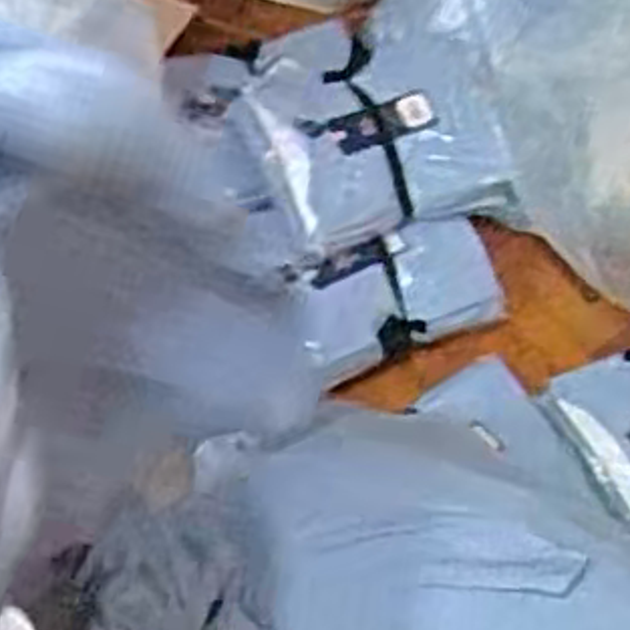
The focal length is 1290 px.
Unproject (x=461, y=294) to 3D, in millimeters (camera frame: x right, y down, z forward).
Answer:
(162, -22, 1407)

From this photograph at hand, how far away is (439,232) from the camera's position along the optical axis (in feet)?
4.57

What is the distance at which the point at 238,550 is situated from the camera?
695 mm

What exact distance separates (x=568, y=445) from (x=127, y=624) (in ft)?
2.32

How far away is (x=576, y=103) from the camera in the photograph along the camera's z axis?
1374 mm

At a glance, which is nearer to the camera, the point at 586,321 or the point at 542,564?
the point at 542,564

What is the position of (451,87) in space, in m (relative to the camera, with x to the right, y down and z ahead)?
(0.149, -0.247, 1.383)

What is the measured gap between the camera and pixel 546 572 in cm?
69.2

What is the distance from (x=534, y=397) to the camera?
4.437 ft

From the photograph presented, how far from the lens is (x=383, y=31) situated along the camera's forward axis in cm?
141.6

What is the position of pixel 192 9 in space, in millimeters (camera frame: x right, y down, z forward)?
(-153, -383, 1608)

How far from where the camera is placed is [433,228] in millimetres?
1389

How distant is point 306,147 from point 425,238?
0.16 metres

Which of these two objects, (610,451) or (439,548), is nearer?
(439,548)

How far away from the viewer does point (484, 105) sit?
1399 millimetres

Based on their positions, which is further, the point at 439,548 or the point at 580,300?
the point at 580,300

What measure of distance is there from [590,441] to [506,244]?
0.814 feet

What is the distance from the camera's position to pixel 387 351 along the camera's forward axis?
139.2 centimetres

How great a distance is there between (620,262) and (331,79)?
375 mm

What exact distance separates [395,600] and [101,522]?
0.529 feet

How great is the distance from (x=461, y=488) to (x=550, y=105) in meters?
0.76
